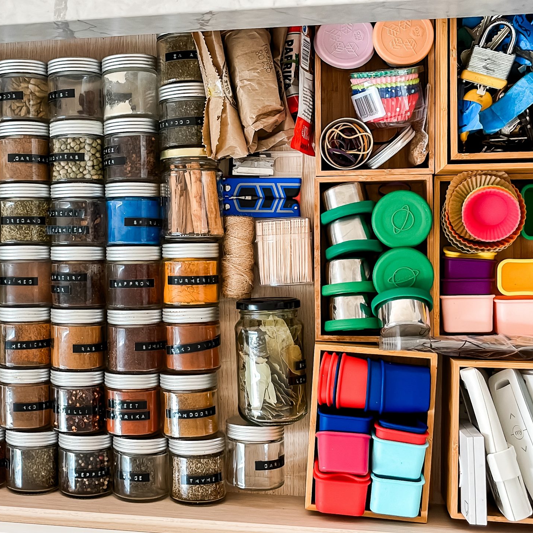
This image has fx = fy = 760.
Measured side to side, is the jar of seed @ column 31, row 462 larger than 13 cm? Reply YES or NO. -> NO.
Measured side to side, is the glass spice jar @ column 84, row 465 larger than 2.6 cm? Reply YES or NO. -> YES.
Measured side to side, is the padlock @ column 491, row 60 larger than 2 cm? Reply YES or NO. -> YES.
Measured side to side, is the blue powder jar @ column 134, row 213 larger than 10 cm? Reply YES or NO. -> NO.
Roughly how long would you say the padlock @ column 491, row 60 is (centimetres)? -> 6.1
